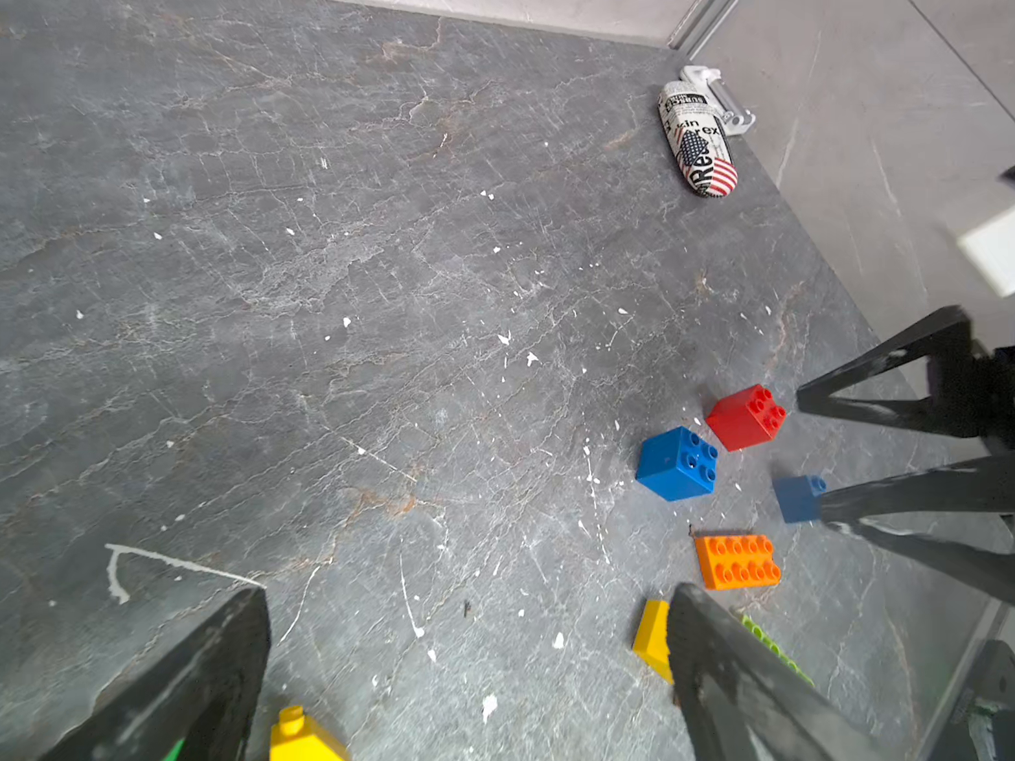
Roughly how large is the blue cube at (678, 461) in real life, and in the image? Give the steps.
Physical size ≈ 5.1 cm
Edge pixels: (670, 501), (686, 428)
Size in the image = √((686 - 670)² + (501 - 428)²) = 75 px
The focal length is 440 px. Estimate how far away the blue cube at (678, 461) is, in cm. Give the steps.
Distance = focal length · physical size / size in the image = 440 · 5.1 / 75 = 29.9 cm
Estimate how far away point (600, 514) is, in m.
0.288
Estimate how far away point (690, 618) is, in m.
0.088
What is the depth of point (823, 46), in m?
0.551
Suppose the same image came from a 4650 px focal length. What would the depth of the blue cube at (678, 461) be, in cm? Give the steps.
Distance = focal length · physical size / size in the image = 4650 · 5.1 / 75 = 316.2 cm
